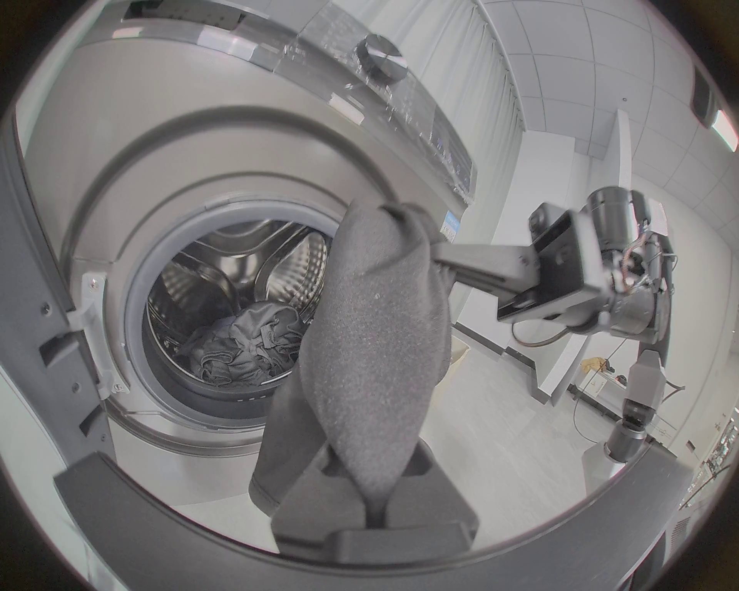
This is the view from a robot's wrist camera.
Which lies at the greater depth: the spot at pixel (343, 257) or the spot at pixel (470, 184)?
The spot at pixel (470, 184).

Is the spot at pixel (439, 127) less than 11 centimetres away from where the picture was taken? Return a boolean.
False

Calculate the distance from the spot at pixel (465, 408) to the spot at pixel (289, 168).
125.2 centimetres.

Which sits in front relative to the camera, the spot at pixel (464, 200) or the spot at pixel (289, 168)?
The spot at pixel (289, 168).

